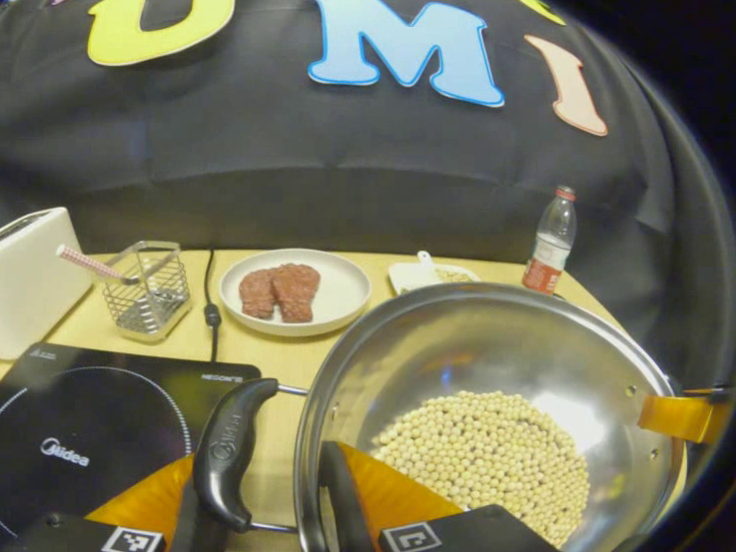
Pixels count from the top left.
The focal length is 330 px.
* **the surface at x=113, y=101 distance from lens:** 344 mm.
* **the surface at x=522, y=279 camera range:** 497 mm.
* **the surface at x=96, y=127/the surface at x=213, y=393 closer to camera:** The surface at x=213, y=393.
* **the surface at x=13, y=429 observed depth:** 102 mm.
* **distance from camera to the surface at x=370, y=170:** 514 mm.
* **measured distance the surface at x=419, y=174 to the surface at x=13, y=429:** 665 mm.
